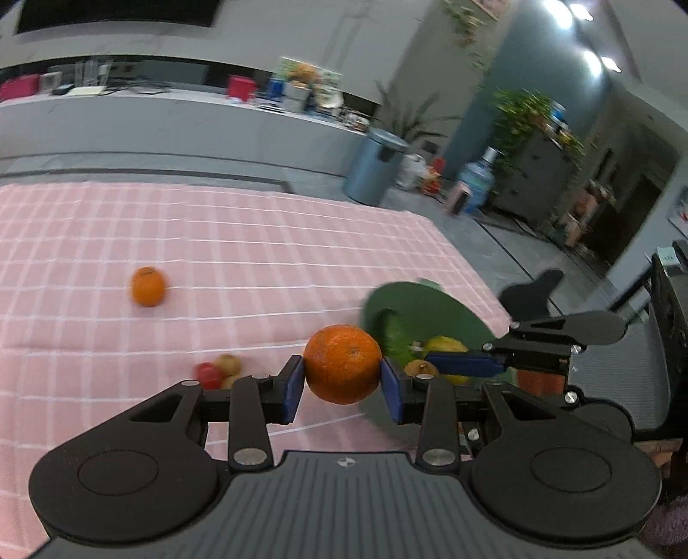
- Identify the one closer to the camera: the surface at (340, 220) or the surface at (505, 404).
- The surface at (505, 404)
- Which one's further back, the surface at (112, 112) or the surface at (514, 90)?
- The surface at (514, 90)
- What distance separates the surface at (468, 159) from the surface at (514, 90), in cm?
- About 79.5 centimetres
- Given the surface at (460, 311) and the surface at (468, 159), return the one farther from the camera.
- The surface at (468, 159)
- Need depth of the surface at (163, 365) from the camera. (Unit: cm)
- About 25.9 centimetres
